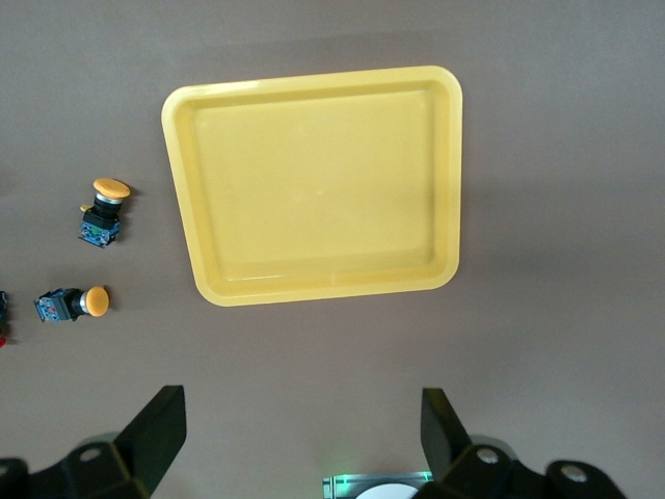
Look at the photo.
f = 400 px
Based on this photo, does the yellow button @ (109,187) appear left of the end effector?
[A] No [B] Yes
B
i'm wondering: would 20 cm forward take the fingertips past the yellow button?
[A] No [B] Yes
A
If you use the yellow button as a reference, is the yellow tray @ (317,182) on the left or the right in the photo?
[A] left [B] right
B
